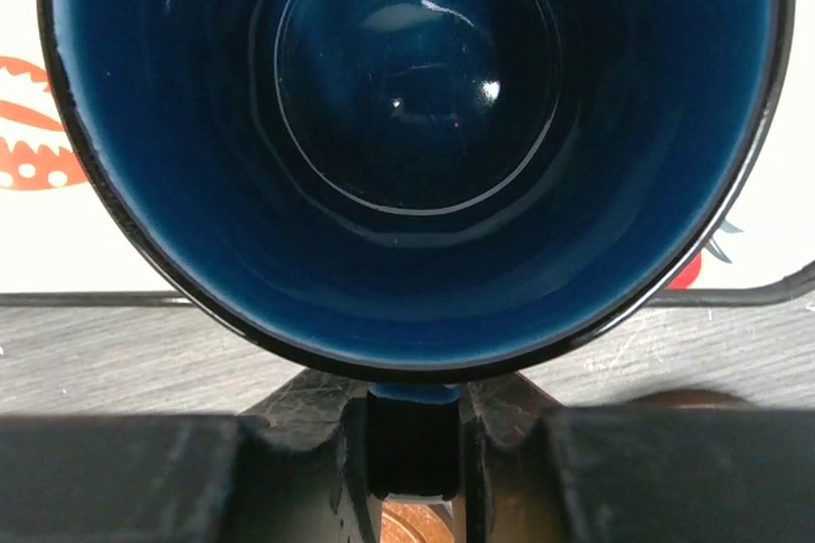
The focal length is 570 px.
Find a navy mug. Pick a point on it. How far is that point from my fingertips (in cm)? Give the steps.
Where the fingertips would meet: at (416, 322), depth: about 14.9 cm
Navy mug: at (417, 129), depth: about 14.6 cm
Forward = object depth - fingertip depth = 14.6 - 14.9 = -0.3 cm
Right of the fingertips: about 0.0 cm
Down from the fingertips: about -5.0 cm
Total distance = sqrt(forward^2 + right^2 + down^2) = sqrt((-0.3)^2 + 0.0^2 + (-5.0)^2) = 5.0 cm
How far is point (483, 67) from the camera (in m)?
0.14
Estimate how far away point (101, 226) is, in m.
0.20
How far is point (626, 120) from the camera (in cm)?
10.7
